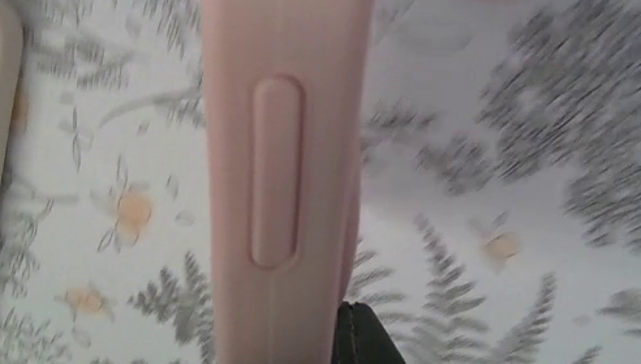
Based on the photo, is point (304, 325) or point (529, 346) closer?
point (304, 325)

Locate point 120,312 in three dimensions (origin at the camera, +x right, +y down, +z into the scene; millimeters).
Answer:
(-76, 49, 212)

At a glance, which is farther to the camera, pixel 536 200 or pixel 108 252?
pixel 108 252

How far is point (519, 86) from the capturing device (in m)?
0.162

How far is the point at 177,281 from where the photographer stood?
0.666 feet

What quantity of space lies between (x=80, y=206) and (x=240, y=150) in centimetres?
17.8

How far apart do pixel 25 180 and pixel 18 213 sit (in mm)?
14

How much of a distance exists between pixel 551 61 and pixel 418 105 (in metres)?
0.039

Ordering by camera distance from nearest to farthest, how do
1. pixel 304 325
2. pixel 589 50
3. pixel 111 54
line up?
pixel 304 325 < pixel 589 50 < pixel 111 54

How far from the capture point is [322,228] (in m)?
0.048

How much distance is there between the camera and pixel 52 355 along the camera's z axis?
0.735 ft

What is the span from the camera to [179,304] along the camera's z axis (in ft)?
0.675

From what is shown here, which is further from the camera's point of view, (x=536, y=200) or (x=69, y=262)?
(x=69, y=262)

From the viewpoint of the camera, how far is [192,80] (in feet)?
0.589

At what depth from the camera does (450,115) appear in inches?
6.61

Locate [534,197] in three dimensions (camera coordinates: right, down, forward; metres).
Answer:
(0.064, 0.004, 0.171)

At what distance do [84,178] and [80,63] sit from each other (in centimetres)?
4.1

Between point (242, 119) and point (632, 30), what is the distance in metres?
0.148

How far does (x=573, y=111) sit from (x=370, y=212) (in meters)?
0.067

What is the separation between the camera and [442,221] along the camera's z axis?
178 millimetres

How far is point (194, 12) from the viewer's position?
0.172 meters

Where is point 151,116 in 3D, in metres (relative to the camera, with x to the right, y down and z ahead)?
(-0.057, -0.022, 0.186)

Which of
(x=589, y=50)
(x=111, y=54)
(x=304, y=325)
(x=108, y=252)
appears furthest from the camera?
(x=108, y=252)
